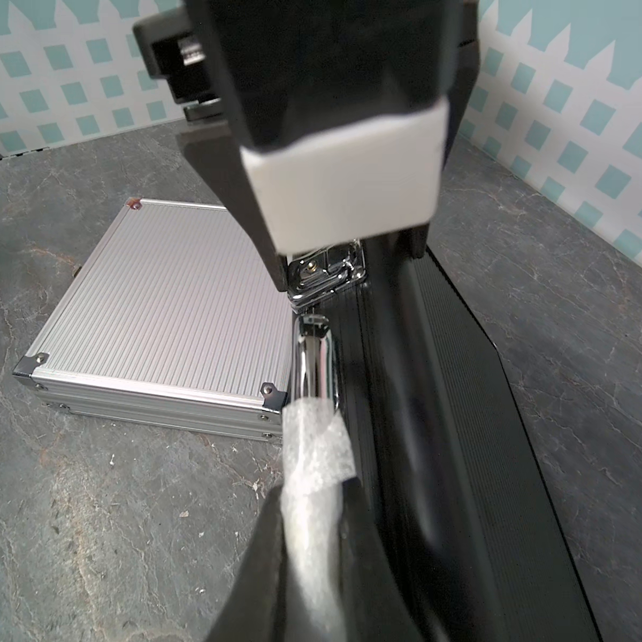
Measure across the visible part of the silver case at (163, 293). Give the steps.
True size ≈ 20.9 cm
Endpoints: (144, 423), (177, 202)
Size in the image = √((177 − 144)² + (423 − 202)²) = 223 px
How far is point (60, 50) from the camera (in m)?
0.541
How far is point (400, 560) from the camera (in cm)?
9.0
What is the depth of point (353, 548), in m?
0.069
